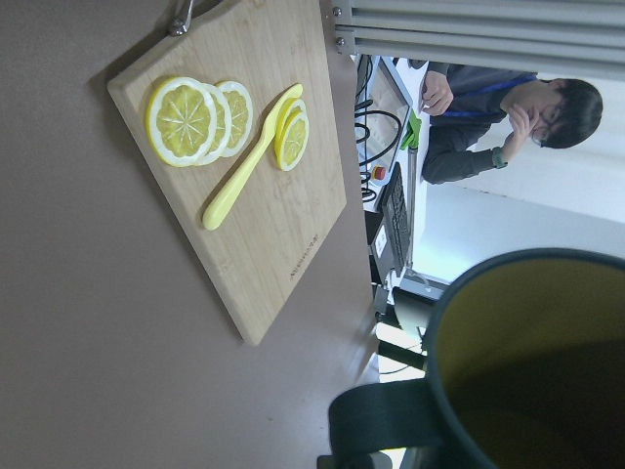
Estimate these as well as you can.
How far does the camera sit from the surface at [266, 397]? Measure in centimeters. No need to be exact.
60 centimeters.
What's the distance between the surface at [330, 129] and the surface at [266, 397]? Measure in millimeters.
356 millimeters.
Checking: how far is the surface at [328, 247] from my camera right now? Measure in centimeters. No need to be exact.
66 centimeters.
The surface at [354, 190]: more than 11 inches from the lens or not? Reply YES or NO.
YES.
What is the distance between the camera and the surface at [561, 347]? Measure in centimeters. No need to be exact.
15 centimeters.
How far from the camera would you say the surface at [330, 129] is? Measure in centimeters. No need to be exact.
52 centimeters.
